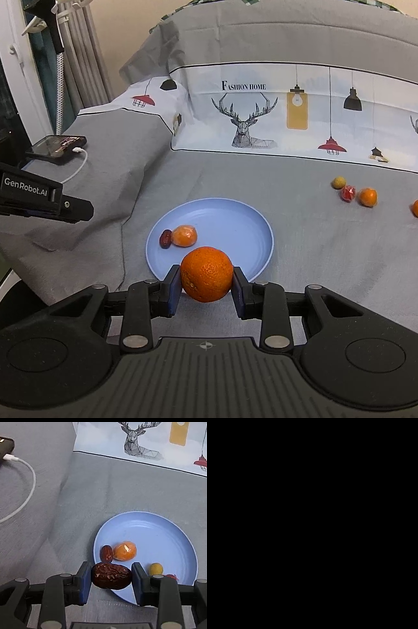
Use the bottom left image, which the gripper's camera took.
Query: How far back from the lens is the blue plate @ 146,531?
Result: 0.409 m
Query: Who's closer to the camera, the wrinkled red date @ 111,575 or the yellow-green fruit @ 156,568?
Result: the wrinkled red date
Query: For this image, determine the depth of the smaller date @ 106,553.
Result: 0.346 m
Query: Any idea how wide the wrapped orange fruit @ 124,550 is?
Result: 0.041 m
